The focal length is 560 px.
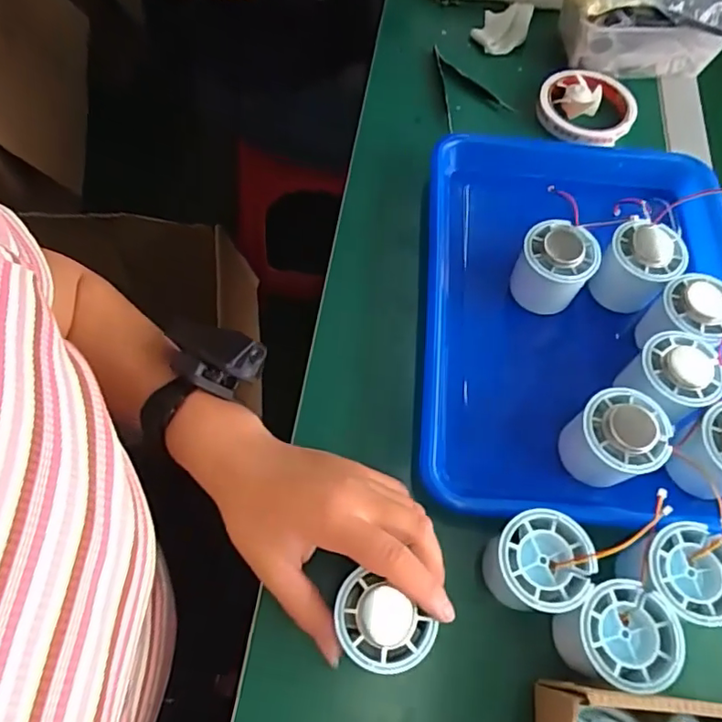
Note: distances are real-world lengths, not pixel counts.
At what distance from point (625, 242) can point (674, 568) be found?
229 mm

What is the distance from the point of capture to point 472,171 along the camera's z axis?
20.12 inches

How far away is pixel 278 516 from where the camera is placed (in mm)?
315

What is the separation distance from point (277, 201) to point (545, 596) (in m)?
0.90

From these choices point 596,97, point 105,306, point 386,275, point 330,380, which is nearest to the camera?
point 105,306

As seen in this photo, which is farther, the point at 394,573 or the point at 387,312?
the point at 387,312

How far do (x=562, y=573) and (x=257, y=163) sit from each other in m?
0.91

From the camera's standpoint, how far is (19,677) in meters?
0.21

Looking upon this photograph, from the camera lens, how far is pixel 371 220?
0.77m

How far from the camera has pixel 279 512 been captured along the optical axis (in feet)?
1.03

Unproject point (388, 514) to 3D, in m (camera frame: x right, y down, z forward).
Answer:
(0.016, 0.087, 0.314)

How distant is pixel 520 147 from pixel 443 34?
0.19 meters

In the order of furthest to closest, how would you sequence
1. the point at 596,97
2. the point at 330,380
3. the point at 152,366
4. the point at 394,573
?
the point at 330,380 → the point at 596,97 → the point at 152,366 → the point at 394,573

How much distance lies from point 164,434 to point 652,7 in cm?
56.2

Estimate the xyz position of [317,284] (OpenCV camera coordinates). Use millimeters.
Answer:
(-89, -156, 1138)

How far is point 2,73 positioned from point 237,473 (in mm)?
1335

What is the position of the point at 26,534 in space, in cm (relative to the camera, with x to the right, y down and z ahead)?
(-13.3, 6.9, 22.1)

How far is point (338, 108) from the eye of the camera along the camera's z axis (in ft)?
2.64

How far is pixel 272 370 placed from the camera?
33.08 inches

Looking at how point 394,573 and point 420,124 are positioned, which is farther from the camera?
point 420,124

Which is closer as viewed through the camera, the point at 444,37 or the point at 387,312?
the point at 444,37

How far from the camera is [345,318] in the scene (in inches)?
35.89

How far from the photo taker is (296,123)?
874mm
